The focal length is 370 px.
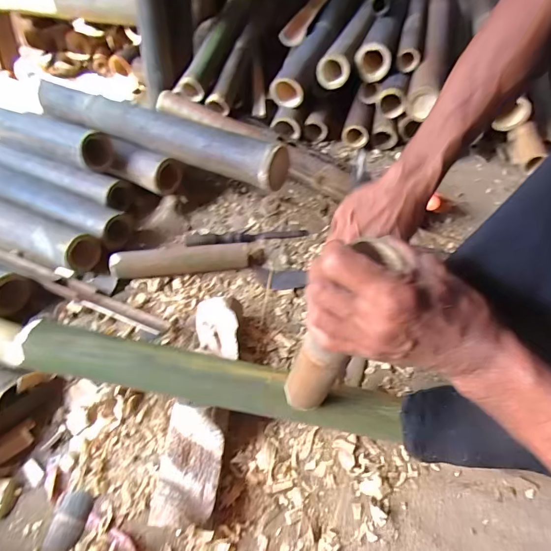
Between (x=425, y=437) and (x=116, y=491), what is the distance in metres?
0.376

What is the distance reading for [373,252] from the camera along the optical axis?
0.959 ft

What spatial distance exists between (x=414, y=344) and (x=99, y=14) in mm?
1128

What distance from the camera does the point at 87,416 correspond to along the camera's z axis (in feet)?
1.611

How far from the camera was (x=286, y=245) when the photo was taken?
0.700 metres

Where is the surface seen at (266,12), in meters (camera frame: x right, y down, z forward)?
(-0.026, -0.791, 1.104)

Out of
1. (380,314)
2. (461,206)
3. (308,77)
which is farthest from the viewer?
(308,77)

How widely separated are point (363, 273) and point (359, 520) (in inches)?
13.93

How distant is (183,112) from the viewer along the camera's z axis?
872 mm

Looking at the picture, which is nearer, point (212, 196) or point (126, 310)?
point (126, 310)

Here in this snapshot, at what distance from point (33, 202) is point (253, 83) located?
677 mm

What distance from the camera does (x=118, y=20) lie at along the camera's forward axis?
0.944 meters

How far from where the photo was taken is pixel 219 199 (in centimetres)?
77.7

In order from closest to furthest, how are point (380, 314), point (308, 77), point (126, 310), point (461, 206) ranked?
point (380, 314) < point (126, 310) < point (461, 206) < point (308, 77)

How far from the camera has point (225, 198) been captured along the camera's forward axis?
0.776 m

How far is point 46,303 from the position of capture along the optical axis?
2.040 ft

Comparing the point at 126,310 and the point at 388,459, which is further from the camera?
the point at 126,310

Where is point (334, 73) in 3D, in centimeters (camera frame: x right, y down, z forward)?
(13.7, -46.7, 84.8)

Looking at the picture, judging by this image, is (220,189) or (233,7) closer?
(220,189)

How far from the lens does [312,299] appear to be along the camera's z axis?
0.279 metres

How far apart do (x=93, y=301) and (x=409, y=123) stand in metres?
0.747

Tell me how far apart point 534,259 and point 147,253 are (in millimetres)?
553

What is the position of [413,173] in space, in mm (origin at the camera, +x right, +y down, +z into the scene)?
(146, -108, 389)
